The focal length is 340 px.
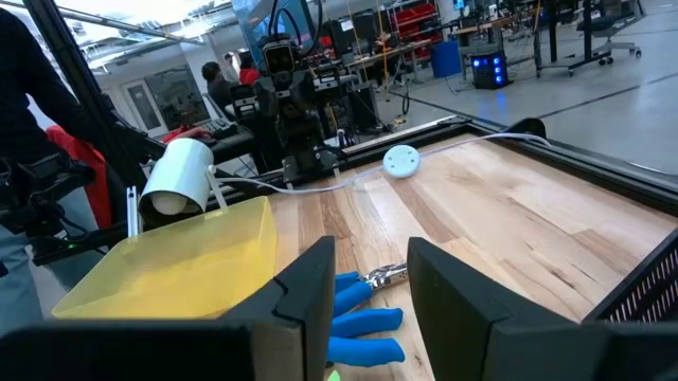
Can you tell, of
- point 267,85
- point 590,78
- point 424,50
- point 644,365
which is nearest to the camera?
point 644,365

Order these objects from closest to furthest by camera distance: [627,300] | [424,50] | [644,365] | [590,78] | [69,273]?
[644,365] < [627,300] < [69,273] < [590,78] < [424,50]

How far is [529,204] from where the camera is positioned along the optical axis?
1.460 feet

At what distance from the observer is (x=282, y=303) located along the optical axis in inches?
2.53

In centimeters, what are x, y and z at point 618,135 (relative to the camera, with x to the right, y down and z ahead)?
(203.2, -41.1, 248.4)

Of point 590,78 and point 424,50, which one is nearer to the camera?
point 590,78

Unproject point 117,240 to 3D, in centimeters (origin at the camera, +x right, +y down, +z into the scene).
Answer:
(-50.7, 11.0, 78.0)

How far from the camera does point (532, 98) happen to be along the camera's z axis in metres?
3.766

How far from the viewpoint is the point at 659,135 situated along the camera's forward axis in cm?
231.8

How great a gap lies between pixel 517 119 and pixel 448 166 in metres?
3.206

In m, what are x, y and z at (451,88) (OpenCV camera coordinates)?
(1.698, -1.569, 5.173)

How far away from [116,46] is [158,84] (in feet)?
2.166

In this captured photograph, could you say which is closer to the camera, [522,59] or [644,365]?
[644,365]

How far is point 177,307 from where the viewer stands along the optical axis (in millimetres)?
413

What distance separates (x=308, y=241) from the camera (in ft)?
1.697

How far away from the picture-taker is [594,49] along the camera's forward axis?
15.146 feet

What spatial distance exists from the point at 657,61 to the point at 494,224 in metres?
4.915

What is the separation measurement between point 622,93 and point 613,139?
115.9cm

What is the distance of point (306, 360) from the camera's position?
2.47 inches

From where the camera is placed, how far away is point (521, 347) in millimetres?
50

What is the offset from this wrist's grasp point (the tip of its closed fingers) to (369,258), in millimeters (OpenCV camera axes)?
(27, 65, 326)

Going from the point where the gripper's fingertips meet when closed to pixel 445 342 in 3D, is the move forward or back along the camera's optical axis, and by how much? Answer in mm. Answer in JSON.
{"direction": "back", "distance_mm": 33}

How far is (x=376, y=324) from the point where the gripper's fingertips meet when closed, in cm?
22.6

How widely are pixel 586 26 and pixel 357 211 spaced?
5367mm

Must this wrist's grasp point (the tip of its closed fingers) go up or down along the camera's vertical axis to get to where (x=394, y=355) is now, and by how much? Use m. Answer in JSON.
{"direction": "down", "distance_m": 0.104}

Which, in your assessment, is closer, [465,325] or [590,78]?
[465,325]

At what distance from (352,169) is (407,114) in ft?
12.903
